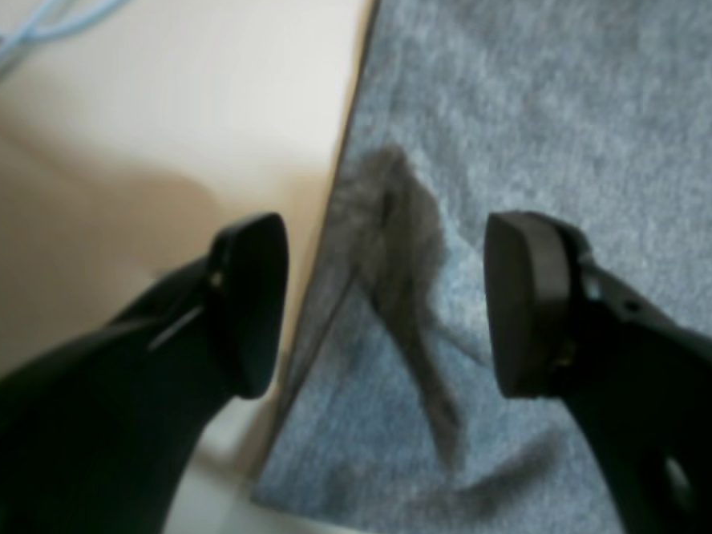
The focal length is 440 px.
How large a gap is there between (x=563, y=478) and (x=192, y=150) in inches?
8.36

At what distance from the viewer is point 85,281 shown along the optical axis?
0.206 metres

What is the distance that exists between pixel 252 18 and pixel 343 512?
21.5 centimetres

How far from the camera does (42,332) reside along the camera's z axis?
0.211 meters

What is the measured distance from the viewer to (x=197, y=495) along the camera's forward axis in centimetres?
21.3

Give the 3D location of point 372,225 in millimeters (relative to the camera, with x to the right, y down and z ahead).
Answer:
(7, -17, 183)

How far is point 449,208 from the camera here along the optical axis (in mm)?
179

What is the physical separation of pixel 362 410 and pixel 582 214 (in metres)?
0.123

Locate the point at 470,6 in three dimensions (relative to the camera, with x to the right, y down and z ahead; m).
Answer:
(0.047, -0.106, 0.172)

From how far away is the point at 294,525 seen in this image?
0.676 feet

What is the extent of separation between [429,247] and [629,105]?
100mm

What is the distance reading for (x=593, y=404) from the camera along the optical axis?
7.9 cm

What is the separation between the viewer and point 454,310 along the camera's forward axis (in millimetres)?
176

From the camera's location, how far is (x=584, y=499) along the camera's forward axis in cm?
17.7

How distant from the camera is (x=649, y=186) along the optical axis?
16.7 cm

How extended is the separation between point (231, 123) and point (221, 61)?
26mm

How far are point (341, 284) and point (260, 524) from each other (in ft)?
0.401

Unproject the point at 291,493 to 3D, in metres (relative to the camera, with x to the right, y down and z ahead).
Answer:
(-0.028, 0.099, 0.194)
